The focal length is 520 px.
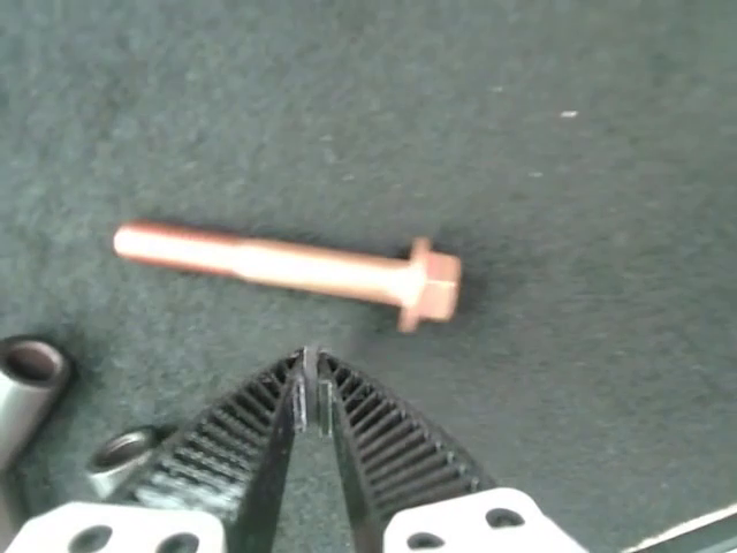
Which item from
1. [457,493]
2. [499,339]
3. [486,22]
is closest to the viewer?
[457,493]

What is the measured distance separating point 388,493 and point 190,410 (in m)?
0.088

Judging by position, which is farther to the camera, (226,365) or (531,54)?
(226,365)

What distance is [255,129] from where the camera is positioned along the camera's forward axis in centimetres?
11.8

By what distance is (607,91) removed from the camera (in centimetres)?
11.2

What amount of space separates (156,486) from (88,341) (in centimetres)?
7.6

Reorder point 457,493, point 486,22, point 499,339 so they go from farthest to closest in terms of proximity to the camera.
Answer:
point 499,339, point 486,22, point 457,493

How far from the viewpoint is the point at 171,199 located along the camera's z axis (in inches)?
4.94

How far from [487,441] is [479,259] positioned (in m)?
0.059

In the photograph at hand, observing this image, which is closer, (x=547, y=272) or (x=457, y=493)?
(x=457, y=493)

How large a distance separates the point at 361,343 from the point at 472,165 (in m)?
0.055

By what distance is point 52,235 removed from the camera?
0.132m

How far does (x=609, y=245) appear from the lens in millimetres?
127

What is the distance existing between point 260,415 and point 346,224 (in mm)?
49

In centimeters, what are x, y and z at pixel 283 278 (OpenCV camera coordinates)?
(-1.9, 0.2, 12.9)

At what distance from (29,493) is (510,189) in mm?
168

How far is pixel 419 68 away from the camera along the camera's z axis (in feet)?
0.365

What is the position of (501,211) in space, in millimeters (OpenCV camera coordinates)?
(34, -14, 123)

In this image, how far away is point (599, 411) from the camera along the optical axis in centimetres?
14.8

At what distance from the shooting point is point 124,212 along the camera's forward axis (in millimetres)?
128

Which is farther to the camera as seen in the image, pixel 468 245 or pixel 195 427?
pixel 468 245

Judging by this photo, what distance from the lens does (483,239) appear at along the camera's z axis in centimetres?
12.7

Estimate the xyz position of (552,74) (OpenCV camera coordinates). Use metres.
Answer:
(0.041, -0.041, 0.111)
